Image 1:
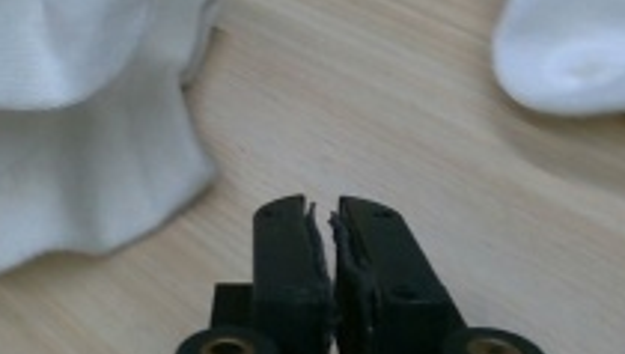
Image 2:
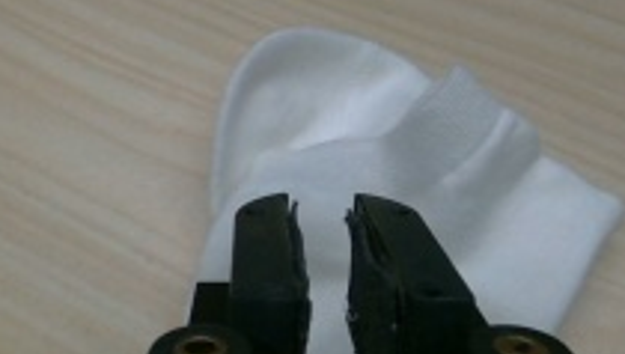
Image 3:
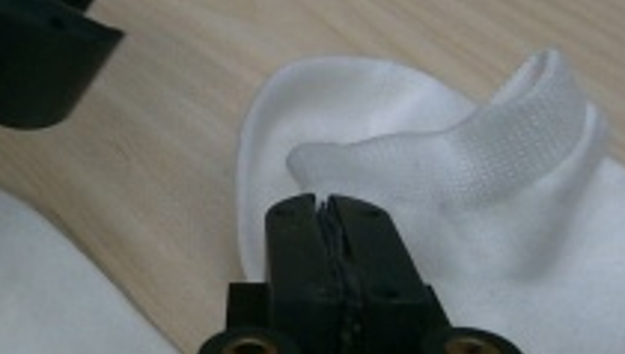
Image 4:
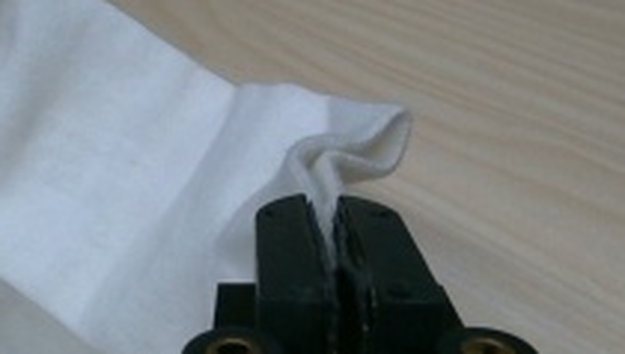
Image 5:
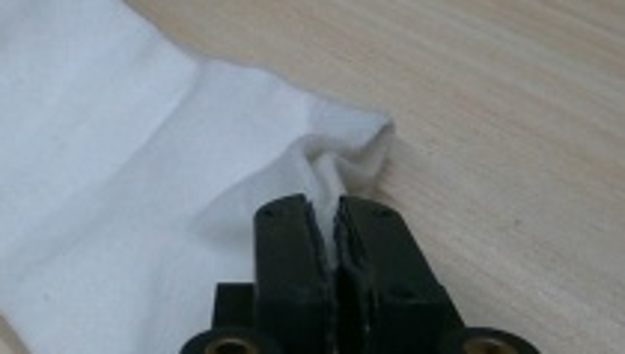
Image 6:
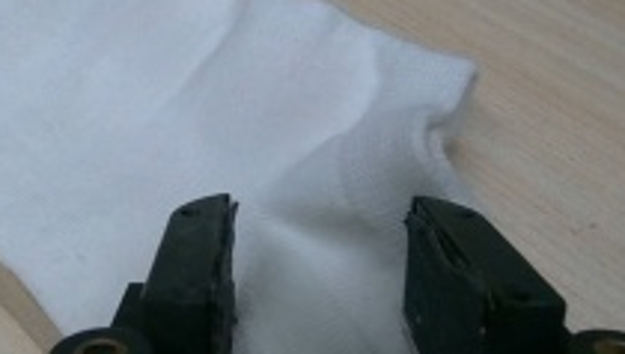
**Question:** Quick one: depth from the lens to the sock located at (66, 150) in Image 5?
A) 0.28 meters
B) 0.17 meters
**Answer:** B

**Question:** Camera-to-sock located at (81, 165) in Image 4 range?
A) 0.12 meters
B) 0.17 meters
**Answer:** B

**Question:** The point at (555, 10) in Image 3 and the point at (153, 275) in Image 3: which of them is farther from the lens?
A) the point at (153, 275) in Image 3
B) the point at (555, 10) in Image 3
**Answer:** B

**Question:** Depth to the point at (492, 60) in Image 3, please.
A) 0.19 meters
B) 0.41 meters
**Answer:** A

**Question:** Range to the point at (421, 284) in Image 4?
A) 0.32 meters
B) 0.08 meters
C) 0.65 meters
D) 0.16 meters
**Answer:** B

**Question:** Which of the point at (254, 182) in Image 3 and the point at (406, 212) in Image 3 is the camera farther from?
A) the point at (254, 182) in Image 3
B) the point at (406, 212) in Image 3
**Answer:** A

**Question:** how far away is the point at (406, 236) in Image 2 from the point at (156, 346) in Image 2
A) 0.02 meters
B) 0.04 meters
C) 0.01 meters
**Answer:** B

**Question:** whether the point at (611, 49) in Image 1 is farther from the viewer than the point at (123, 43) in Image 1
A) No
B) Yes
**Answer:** B

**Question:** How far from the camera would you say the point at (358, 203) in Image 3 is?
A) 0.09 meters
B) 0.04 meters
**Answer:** A

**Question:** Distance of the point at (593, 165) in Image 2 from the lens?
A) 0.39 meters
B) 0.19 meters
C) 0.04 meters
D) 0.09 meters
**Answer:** B

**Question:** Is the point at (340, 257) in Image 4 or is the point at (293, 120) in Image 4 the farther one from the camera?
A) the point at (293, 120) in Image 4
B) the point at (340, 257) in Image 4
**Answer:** A

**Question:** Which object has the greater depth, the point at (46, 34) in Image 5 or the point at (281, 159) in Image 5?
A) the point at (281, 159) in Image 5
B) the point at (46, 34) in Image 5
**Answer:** B

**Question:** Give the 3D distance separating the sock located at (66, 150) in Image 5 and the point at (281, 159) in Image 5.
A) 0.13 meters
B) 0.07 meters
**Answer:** B

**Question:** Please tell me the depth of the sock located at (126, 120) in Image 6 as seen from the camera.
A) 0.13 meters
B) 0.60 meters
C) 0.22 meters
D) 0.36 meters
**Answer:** A

